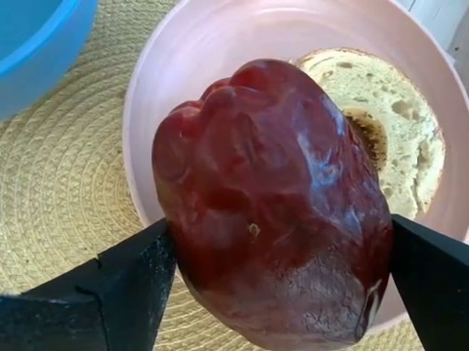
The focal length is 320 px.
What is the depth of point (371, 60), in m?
0.18
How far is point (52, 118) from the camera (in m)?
0.15
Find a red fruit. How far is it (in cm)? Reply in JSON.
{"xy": [274, 195], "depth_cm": 7.6}
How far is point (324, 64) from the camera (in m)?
0.17
